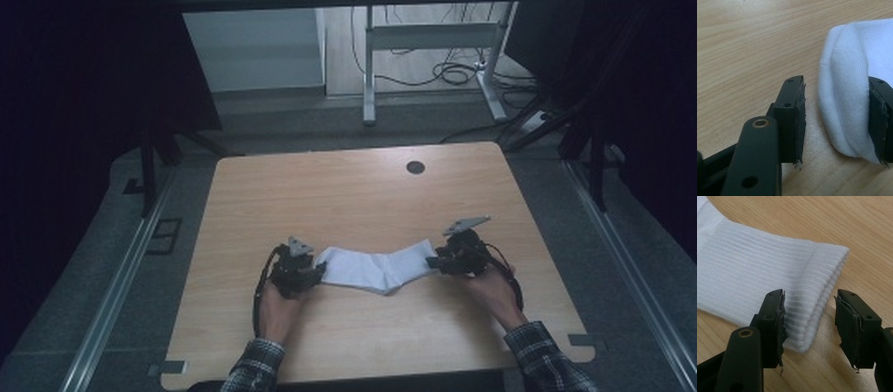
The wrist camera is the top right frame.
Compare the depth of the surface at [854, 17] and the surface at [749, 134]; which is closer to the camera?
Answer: The surface at [749, 134].
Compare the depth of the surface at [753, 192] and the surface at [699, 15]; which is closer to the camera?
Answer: The surface at [753, 192].
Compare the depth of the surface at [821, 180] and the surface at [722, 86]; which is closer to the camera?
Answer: The surface at [821, 180].
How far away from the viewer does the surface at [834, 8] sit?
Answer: 14.8 centimeters.
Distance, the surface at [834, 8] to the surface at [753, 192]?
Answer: 14.0 centimeters.
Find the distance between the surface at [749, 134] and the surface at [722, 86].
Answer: 6.4 centimeters.
